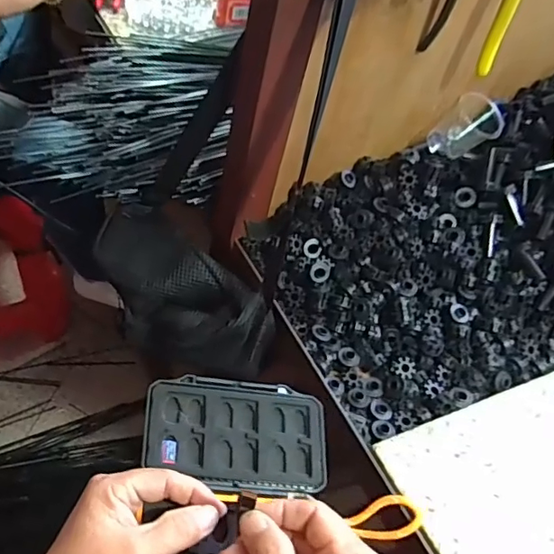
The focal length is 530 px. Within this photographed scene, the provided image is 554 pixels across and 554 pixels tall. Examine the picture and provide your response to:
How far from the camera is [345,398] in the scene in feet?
1.536

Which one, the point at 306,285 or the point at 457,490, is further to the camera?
the point at 306,285

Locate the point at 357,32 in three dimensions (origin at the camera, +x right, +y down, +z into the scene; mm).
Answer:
(55, -183, 445)

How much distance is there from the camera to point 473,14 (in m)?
0.508

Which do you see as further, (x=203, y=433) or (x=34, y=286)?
(x=34, y=286)

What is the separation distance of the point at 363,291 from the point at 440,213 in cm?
10.8

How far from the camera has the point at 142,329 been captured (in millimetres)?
545

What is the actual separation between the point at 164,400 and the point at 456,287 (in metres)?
0.315

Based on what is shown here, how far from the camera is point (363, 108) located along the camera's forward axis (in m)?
0.514

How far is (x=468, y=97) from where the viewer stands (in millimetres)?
585

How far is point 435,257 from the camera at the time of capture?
53.4 cm

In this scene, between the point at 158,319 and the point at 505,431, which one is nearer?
the point at 505,431

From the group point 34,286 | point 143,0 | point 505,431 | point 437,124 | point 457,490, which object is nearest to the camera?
point 457,490

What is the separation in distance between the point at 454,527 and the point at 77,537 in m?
0.273

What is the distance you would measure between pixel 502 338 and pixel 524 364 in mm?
30

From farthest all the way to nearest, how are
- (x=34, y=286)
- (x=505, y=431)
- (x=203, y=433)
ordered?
1. (x=34, y=286)
2. (x=505, y=431)
3. (x=203, y=433)

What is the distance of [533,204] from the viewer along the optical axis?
563mm

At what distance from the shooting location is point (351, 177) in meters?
0.558

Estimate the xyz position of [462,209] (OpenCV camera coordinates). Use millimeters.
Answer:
(169, -59, 557)

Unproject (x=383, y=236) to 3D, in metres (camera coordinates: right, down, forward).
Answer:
(0.093, -0.034, 0.528)

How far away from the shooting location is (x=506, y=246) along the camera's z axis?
21.80 inches

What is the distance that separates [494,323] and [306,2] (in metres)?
0.314

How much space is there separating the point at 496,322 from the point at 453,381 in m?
0.073
